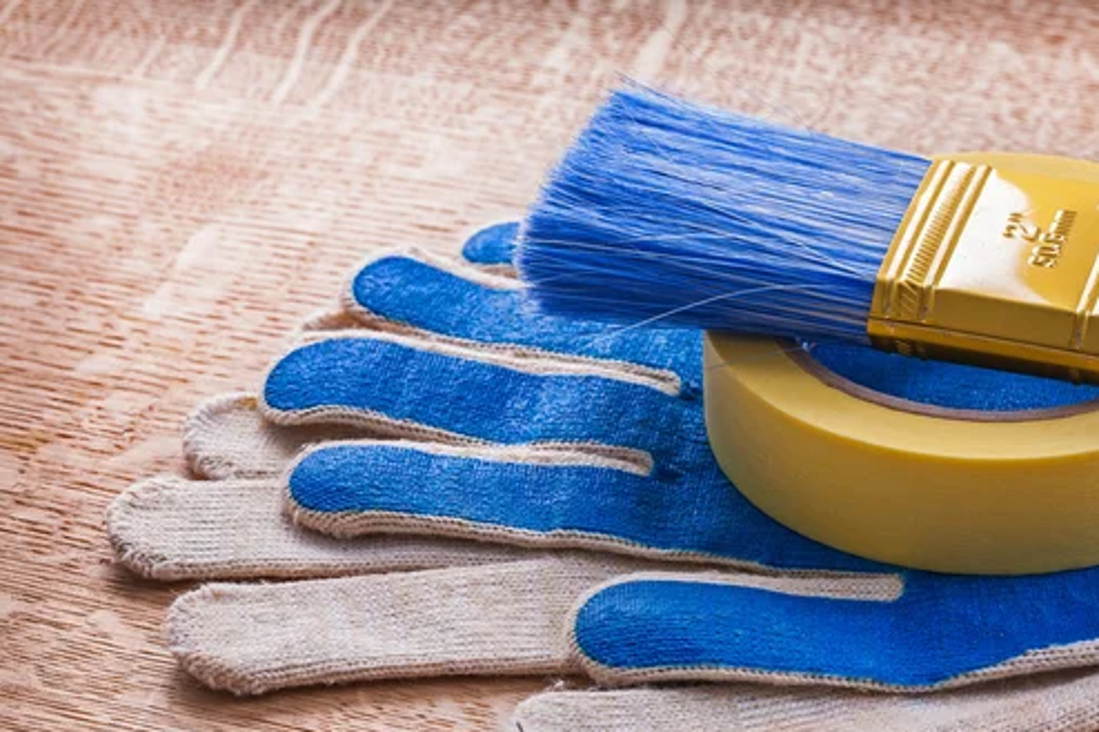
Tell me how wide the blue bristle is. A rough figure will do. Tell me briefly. 4 cm or so.
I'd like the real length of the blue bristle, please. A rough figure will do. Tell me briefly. close to 7 cm
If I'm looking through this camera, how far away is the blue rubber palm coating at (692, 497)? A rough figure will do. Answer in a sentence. Its depth is about 57 cm.
